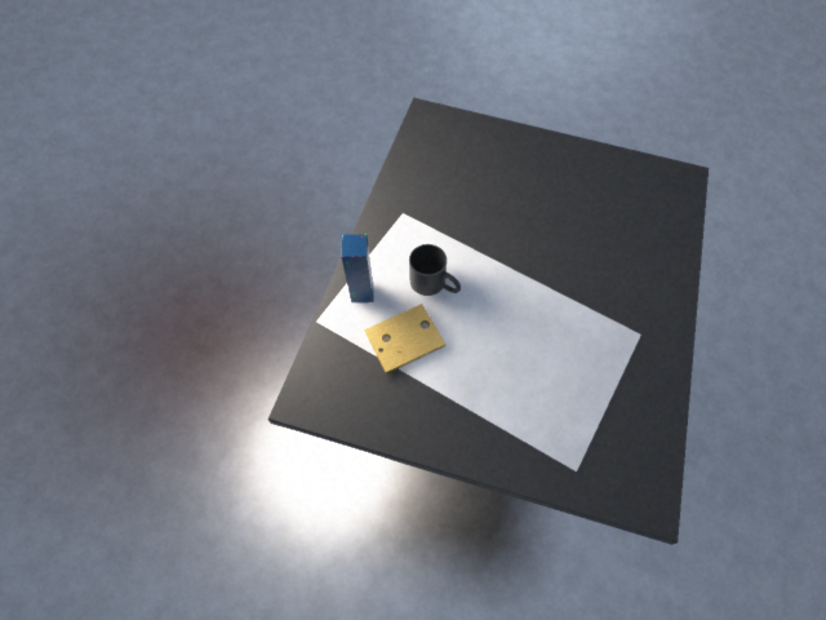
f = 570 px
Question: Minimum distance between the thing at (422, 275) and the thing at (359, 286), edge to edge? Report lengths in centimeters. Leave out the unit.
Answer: 7.0

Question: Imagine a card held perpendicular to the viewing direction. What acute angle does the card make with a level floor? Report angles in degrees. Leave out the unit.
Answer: 28

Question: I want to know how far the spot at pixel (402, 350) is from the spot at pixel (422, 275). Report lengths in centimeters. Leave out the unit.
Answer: 14.2

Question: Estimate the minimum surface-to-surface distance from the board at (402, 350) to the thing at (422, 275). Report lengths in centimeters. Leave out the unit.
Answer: 2.4

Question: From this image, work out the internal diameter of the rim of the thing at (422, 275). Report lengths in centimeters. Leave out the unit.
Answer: 6.6

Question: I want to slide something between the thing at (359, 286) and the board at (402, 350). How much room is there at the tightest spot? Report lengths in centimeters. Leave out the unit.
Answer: 4.9

